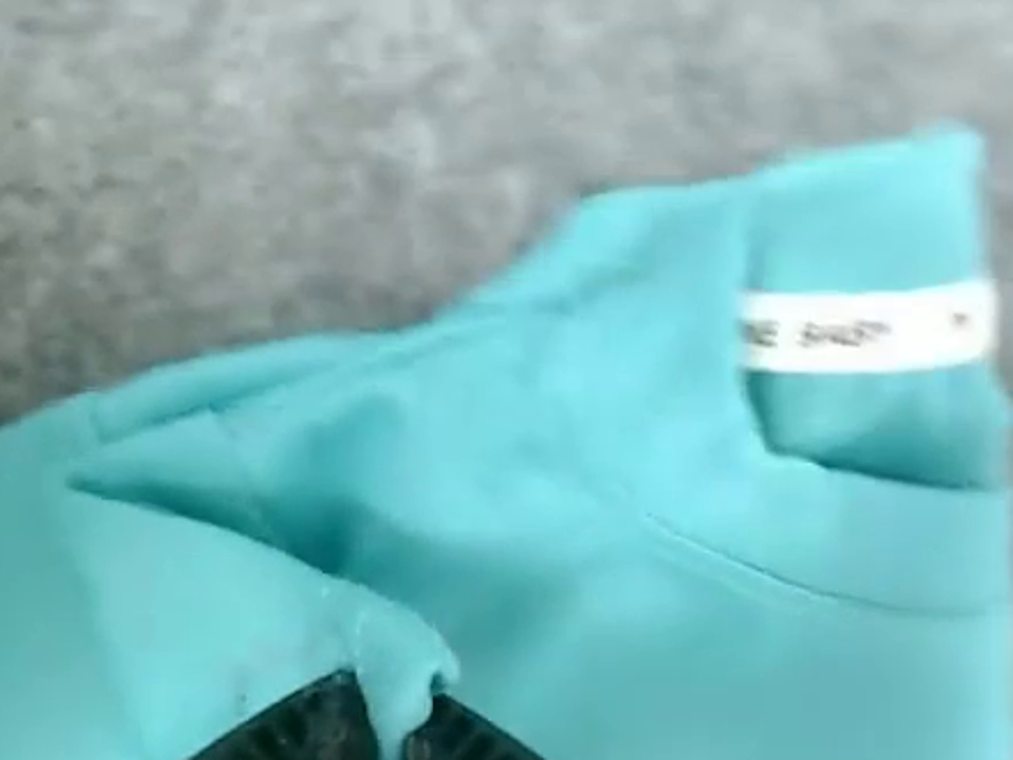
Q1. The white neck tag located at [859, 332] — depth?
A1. 14.2 cm

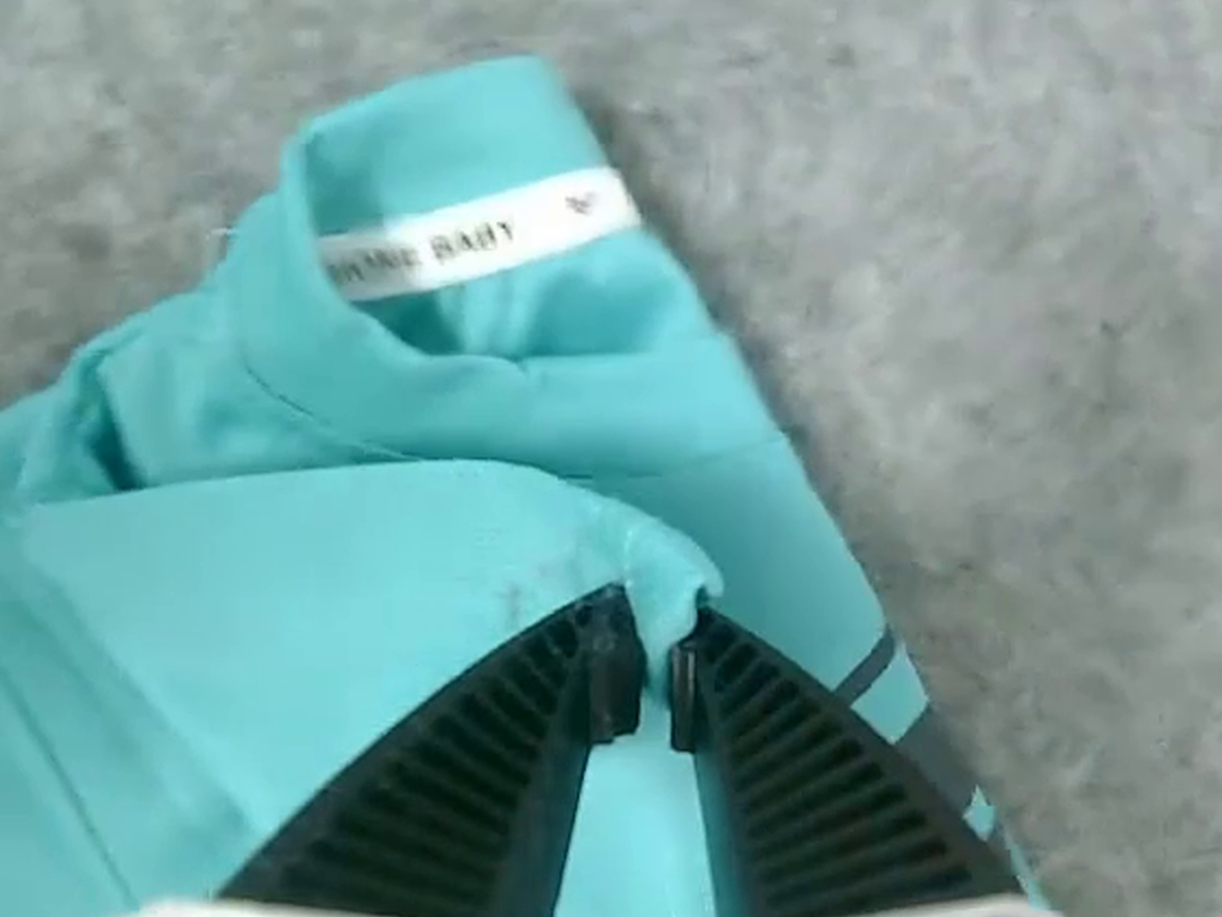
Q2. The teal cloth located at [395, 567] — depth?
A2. 15.4 cm

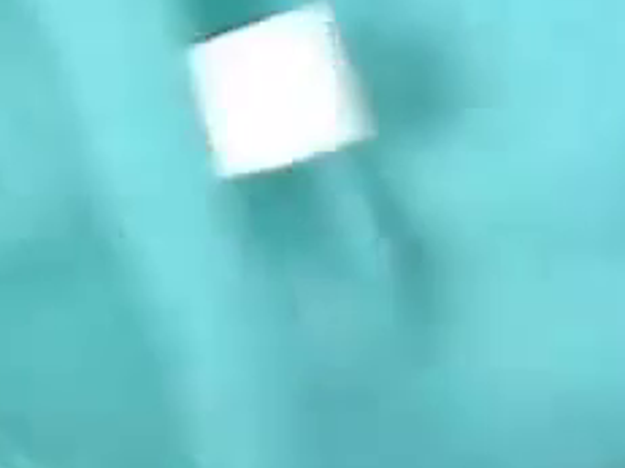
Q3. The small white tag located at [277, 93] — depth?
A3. 16.8 cm

